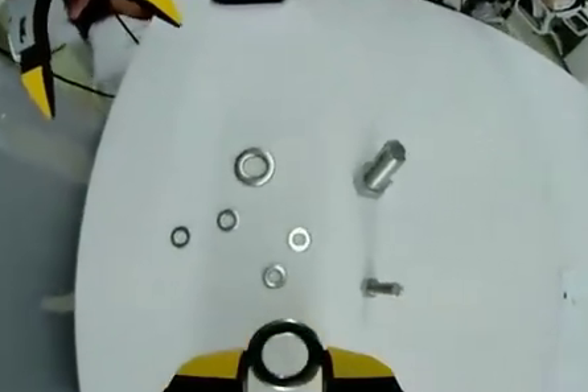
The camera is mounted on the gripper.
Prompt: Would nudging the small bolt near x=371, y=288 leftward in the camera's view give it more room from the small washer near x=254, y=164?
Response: no

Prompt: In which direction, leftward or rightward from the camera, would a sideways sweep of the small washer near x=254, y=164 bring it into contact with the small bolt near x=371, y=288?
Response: rightward

